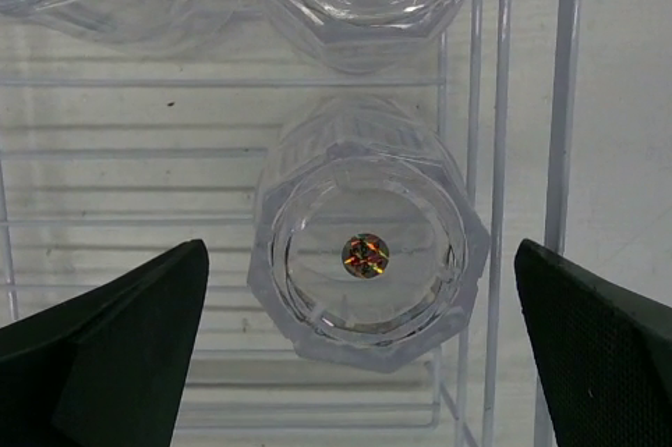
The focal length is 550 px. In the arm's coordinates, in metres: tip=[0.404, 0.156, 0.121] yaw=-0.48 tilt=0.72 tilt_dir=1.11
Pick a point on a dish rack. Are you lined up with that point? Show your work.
Dish rack: pixel (64, 220)
Spot straight below the gripper: (357, 238)
Offset right in the image ≈ -0.141 m
Offset up in the image ≈ -0.022 m, after correcting for the viewing angle (in raw pixels, the point is above the landing spot)
Image right, in the arm's axes = (cos(yaw), sin(yaw)) = (cos(-0.48), sin(-0.48)) = (0.887, -0.462)
Image up, in the arm's axes = (-sin(yaw), cos(yaw)) = (0.462, 0.887)
Move = offset right × image right + offset up × image up = -0.141 × (0.887, -0.462) + (-0.022) × (0.462, 0.887) = (-0.135, 0.046) m
Goal = tip + move = (0.404, 0.156) + (-0.135, 0.046) = (0.269, 0.202) m
Distance to move = √((-0.135)² + 0.046²) = 0.143 m
Lined up (within 0.02 m)? 0.143 ≥ 0.02, so no
